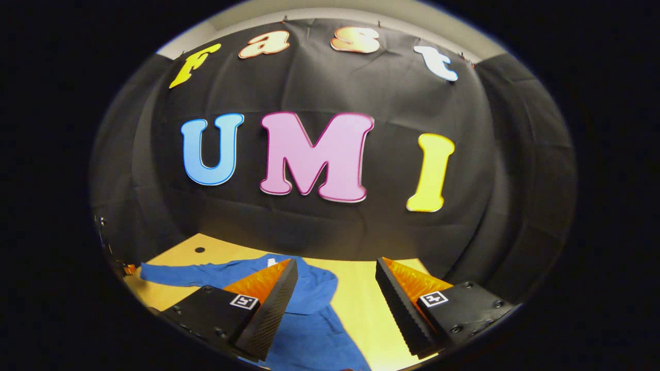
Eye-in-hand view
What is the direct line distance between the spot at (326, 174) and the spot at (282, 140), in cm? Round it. Roughly 19 cm in a straight line.
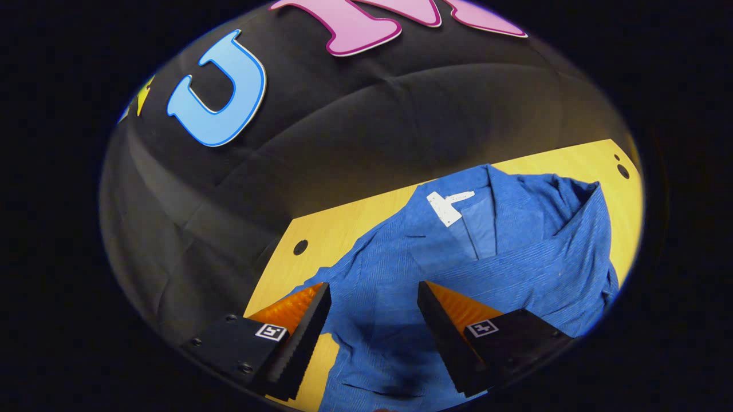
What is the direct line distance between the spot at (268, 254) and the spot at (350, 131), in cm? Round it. Roughly 63 cm in a straight line.
